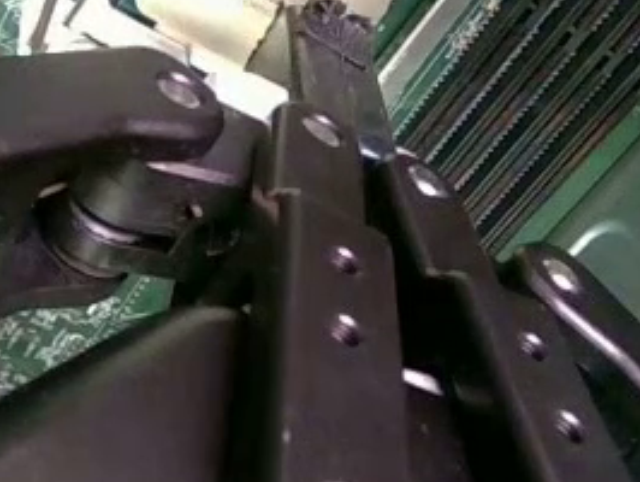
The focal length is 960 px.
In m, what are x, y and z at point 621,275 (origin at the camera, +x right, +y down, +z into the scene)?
(0.063, 0.007, 0.207)

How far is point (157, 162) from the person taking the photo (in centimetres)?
10.8

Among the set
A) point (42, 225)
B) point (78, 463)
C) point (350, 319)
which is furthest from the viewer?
point (42, 225)

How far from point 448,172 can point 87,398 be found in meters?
0.149

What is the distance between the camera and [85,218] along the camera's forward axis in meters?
0.110

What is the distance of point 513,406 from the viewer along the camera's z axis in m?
0.088

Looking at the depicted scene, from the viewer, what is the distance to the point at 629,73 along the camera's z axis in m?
0.202

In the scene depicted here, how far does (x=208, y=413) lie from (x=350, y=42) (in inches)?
3.67

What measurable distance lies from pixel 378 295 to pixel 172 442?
0.092 feet

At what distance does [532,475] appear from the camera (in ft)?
0.269

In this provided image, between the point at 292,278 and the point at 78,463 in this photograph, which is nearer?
the point at 78,463

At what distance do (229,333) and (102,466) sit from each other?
0.073 feet

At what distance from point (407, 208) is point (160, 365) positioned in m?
0.048

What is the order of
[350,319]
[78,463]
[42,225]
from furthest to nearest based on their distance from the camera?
1. [42,225]
2. [350,319]
3. [78,463]

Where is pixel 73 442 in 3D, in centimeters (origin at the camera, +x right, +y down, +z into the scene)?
(-1.8, 1.4, 6.9)

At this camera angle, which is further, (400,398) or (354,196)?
(354,196)

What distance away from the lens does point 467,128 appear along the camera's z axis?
0.674ft

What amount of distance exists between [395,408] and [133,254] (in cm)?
4.5

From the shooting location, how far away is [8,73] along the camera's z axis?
9.6 cm

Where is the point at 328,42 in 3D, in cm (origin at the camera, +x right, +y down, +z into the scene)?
(0.1, -3.2, 15.2)

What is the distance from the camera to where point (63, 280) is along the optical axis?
0.113m

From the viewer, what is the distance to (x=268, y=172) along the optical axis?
0.364 feet

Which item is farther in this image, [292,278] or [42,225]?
[42,225]
